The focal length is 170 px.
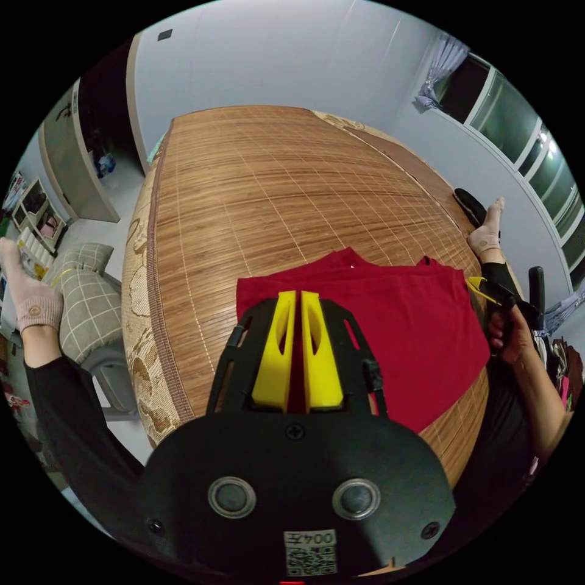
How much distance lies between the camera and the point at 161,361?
0.134m

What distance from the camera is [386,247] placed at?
26.6cm

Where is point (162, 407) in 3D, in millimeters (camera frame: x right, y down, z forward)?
(-132, 109, 119)

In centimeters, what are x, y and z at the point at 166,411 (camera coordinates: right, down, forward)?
(-12.6, 11.2, 11.8)

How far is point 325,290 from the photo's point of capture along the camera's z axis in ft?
0.660

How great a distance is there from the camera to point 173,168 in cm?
25.0

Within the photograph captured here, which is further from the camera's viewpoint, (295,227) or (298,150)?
(298,150)

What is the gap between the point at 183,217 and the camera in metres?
0.204

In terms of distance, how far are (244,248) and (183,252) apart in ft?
0.260

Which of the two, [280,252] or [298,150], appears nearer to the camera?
[280,252]

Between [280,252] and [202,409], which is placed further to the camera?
[280,252]

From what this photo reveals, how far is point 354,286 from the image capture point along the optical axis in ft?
0.695

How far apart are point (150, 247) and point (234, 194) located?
154mm

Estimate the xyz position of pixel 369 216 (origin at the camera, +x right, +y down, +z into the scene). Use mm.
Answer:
(145, -158, 294)

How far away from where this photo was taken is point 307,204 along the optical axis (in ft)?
0.869

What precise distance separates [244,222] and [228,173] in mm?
149

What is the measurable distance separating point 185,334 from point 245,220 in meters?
0.167

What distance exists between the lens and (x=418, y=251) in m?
0.288

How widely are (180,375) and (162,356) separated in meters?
0.028

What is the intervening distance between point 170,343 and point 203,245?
0.124 m

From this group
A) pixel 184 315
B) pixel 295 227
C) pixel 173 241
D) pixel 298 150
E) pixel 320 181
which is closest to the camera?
pixel 184 315

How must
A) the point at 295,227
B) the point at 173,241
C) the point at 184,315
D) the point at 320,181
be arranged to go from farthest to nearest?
the point at 320,181 > the point at 295,227 > the point at 173,241 > the point at 184,315

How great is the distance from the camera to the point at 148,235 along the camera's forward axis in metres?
0.183
